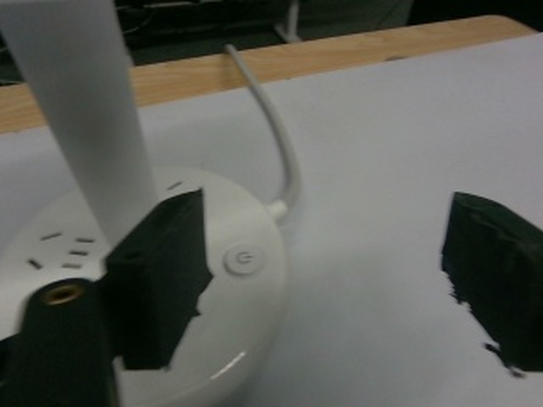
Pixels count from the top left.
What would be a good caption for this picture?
A gripper's dark fingers hover near a round white socket base on a pale tabletop.
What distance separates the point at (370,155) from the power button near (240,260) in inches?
About 5.5 inches apart.
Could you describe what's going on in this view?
Two dark gripper fingers reach in from the left and right over a table with a pale, smooth surface and a wooden edge. On the left is a round white device with socket slots, a button and an upright white column, and a pale cable runs from it over the far edge of the table. The area beyond the table is dark.
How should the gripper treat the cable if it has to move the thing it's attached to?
Leave some slack in the cable and avoid pulling on it, so that it isn't strained where it joins the base.
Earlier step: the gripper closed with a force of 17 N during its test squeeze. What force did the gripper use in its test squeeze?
It used a force of 17 N.
